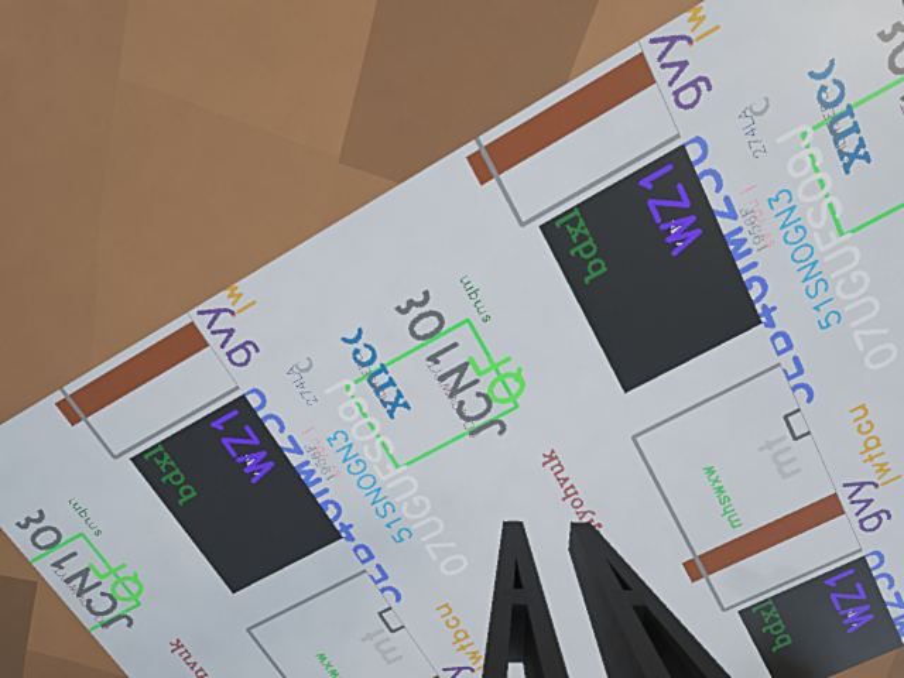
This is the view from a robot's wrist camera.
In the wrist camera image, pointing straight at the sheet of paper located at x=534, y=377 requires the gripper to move up.
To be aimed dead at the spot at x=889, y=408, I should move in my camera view up.
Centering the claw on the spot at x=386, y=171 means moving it 3.9 centimetres left and 8.2 centimetres up.
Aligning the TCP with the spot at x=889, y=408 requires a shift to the right.
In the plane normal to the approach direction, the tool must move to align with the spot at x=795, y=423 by 8.2 centimetres right and 1.0 centimetres up.
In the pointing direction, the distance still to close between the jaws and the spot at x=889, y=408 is 3.9 centimetres.
